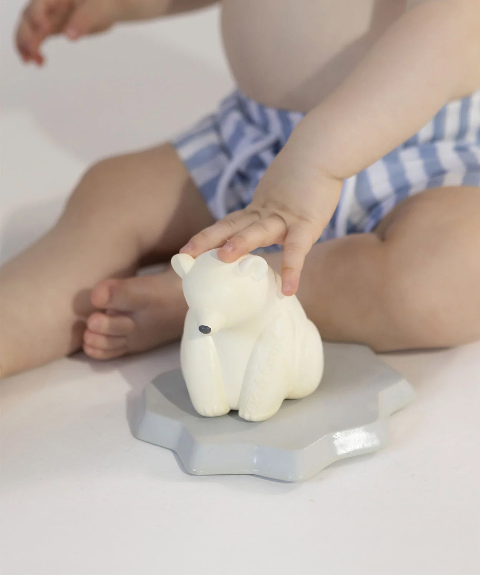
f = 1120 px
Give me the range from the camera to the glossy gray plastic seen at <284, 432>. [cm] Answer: 63.9 cm
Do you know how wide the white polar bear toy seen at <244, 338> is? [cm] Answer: 7.7 cm
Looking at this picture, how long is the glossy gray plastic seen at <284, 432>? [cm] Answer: 16.2 cm
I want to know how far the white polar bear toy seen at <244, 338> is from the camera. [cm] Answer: 64.5 cm
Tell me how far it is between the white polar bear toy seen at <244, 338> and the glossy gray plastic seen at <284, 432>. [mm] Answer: 58 mm
